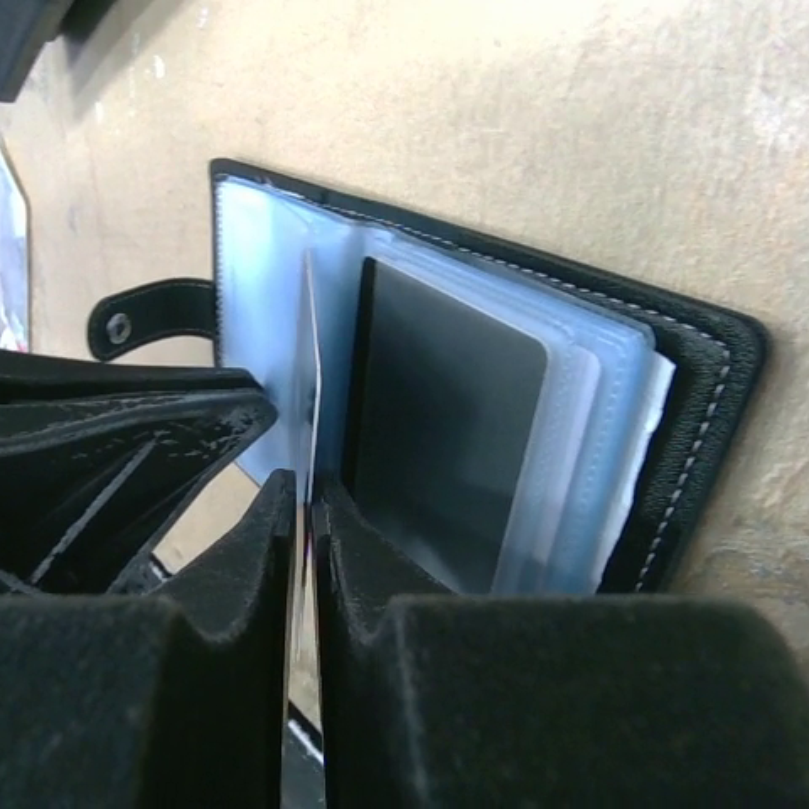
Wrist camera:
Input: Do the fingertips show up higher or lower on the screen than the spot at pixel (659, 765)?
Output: higher
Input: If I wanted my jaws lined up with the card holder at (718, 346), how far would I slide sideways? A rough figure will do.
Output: right by 57 millimetres
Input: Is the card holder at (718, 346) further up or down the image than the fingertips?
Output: up
